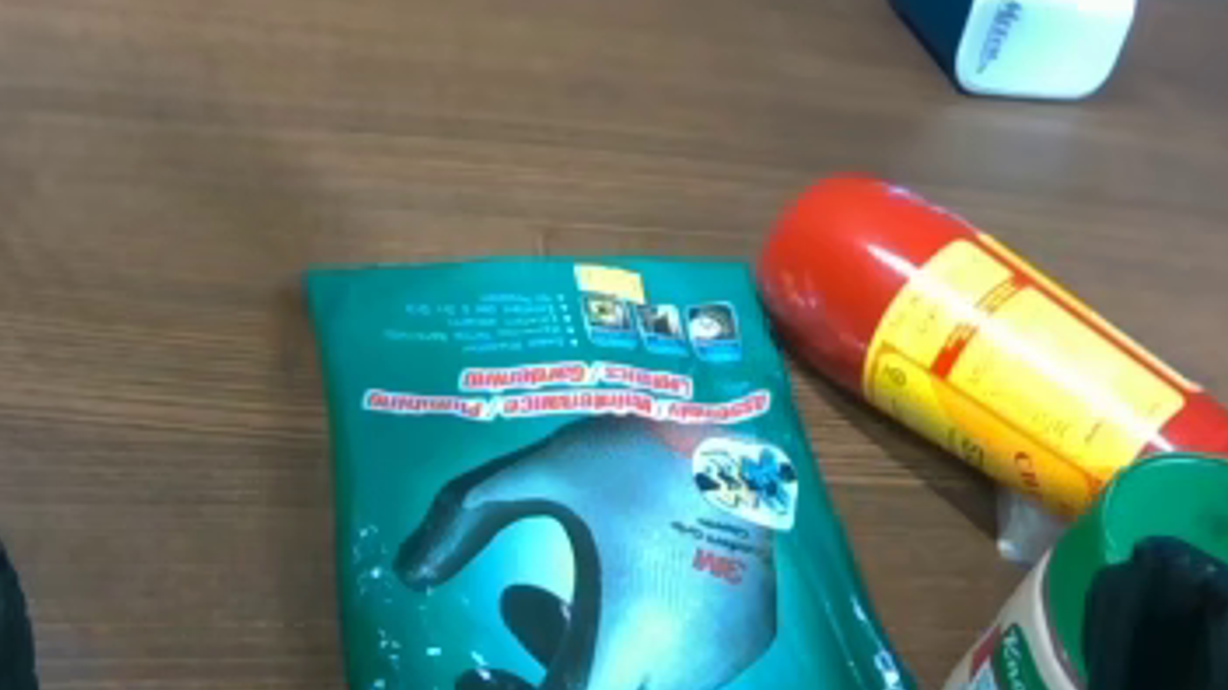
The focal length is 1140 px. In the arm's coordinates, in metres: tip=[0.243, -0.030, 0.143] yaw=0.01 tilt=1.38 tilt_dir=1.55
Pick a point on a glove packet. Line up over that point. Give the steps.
Glove packet: at (624, 663)
Where the gripper would land: below the image
Offset right in the image ≈ 0.039 m
Offset up in the image ≈ 0.080 m
Image right, in the arm's axes = (cos(yaw), sin(yaw)) = (cos(0.01), sin(0.01)) = (1.000, 0.010)
Image up, in the arm's axes = (-sin(yaw), cos(yaw)) = (-0.010, 1.000)
Move = offset right × image right + offset up × image up = 0.039 × (1.000, 0.010) + 0.080 × (-0.010, 1.000) = (0.038, 0.080) m
Target = tip + move = (0.243, -0.030) + (0.038, 0.080) = (0.281, 0.050) m
Length of the move = √(0.038² + 0.080²) = 0.089 m
Lined up already (within 0.02 m)? 0.089 ≥ 0.02, so no
